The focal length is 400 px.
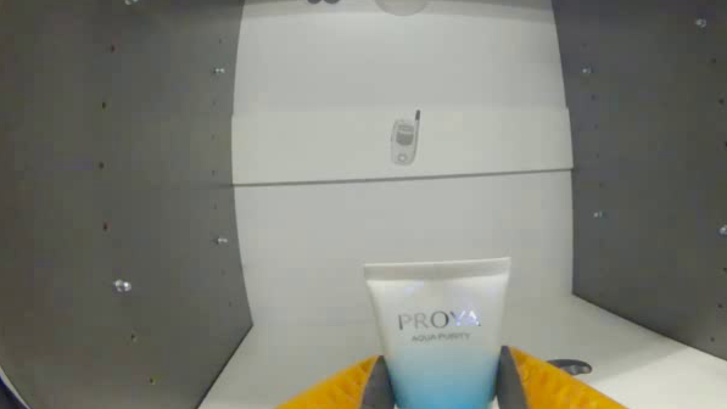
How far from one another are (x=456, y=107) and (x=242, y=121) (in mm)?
237

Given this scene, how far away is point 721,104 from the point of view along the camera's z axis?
0.171 m

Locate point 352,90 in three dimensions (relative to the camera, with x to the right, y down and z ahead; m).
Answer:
(-0.015, -0.139, 0.405)

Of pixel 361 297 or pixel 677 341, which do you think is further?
pixel 361 297

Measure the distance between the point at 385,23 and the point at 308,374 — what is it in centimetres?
41.9

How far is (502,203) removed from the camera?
41.4cm

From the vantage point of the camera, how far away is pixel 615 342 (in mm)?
271

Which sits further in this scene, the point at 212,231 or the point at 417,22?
the point at 417,22

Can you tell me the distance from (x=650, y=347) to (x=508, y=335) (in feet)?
0.458

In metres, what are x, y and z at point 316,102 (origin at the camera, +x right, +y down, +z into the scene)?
(-0.054, -0.122, 0.405)

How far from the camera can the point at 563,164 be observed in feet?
1.339

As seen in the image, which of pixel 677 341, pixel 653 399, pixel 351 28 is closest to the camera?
pixel 653 399

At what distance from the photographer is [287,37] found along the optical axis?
0.400 meters

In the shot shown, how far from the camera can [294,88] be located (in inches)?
15.88

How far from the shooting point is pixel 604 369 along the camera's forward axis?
23.5 cm

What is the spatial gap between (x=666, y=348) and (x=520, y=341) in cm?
13.7

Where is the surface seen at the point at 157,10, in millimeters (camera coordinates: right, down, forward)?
(-155, -145, 215)

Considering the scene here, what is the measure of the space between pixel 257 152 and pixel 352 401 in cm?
34.1

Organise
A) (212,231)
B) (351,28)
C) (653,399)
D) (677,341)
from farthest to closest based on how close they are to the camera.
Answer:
1. (351,28)
2. (212,231)
3. (677,341)
4. (653,399)

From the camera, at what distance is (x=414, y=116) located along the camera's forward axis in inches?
16.02

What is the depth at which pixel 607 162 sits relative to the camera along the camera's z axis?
32.7 centimetres

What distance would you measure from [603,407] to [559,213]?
374 mm
